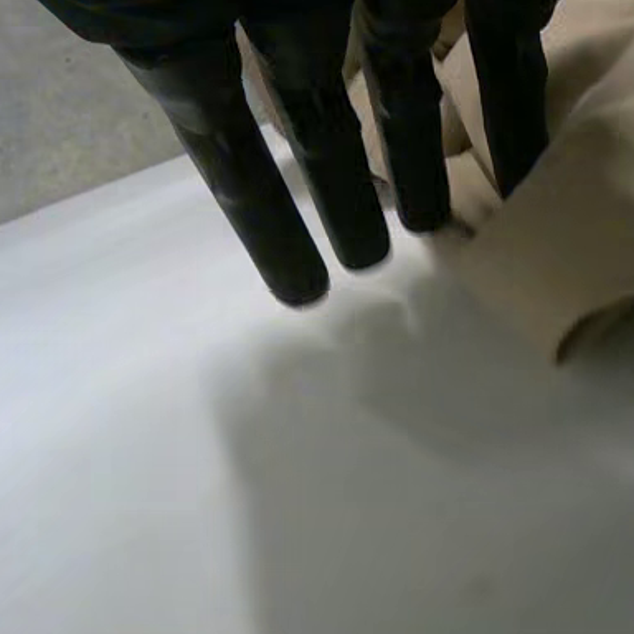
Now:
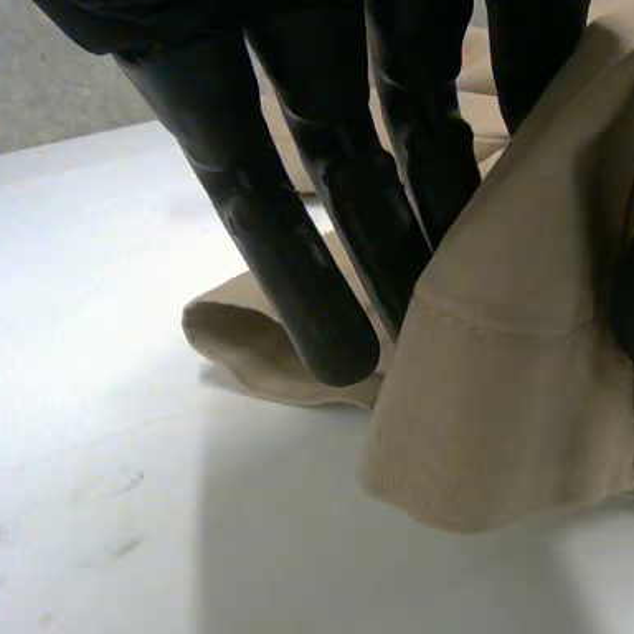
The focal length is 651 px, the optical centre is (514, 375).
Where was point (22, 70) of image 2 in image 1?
out of view
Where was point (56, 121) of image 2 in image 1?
out of view
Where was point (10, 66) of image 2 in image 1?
out of view
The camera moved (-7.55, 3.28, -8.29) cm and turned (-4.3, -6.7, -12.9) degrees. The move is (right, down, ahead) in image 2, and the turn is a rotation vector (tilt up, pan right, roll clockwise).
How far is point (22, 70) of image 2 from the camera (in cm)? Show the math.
In image 1: out of view, so can't triangulate
Depth by eye: about 55.6 cm
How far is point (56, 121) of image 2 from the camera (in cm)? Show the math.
In image 1: out of view, so can't triangulate
Depth by eye: about 58.2 cm
